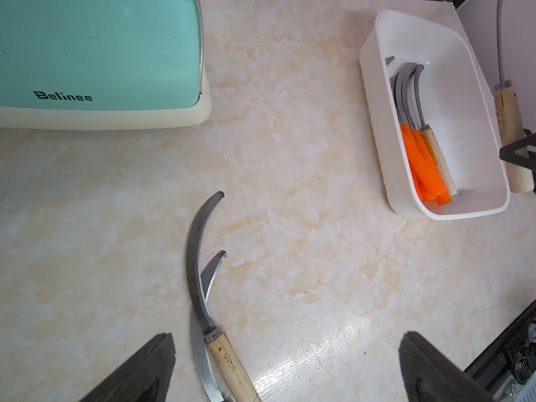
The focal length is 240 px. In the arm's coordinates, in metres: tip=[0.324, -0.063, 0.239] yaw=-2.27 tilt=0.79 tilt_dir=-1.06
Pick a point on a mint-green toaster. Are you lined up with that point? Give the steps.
Mint-green toaster: at (57, 64)
Where the gripper would land if lowered straight down: (222, 299)
Offset right in the image ~ -0.155 m
Offset up in the image ~ 0.183 m
Image right, in the arm's axes = (cos(yaw), sin(yaw)) = (cos(-2.27), sin(-2.27)) = (-0.644, -0.765)
Image up, in the arm's axes = (-sin(yaw), cos(yaw)) = (0.765, -0.644)
Move = offset right * image right + offset up * image up = -0.155 * (-0.644, -0.765) + 0.183 * (0.765, -0.644) = (0.240, 0.001) m
Target = tip + move = (0.324, -0.063) + (0.240, 0.001) = (0.564, -0.062) m
Length of the move = sqrt(0.240**2 + 0.001**2) = 0.240 m
Lined up (within 0.02 m)? 0.240 >= 0.02, so no
